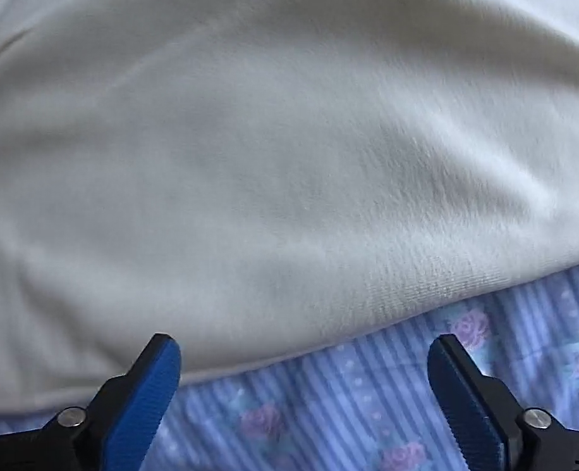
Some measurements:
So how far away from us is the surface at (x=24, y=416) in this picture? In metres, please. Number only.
0.189
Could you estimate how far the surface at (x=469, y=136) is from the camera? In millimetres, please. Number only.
143
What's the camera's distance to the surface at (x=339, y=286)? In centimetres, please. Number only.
14.9
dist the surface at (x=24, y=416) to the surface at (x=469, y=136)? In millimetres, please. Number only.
296
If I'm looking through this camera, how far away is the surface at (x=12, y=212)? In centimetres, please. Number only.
18.2
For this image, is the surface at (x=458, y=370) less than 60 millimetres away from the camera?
No
